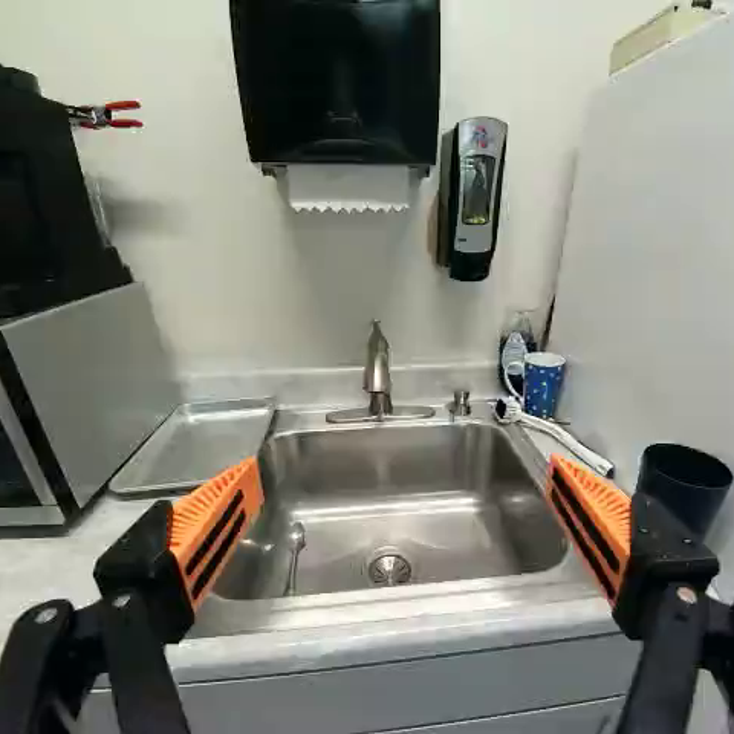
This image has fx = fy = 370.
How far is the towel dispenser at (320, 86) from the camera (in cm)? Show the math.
Actual size ~ 28.5 cm
Edge pixels: (239, 86), (438, 86)
Size in the image = 438 - 239 = 199 px
Depth = focal length * actual size / size in the image = 370 * 28.5 / 199 = 53.0 cm
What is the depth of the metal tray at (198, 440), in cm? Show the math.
Actual size ~ 36.8 cm
Edge pixels: (109, 487), (273, 401)
Size in the image = sqrt((273 - 109)**2 + (487 - 401)**2) = 185 px
Depth = focal length * actual size / size in the image = 370 * 36.8 / 185 = 73.6 cm
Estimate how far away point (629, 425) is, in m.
0.61
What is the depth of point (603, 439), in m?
0.69
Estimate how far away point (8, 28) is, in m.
0.61
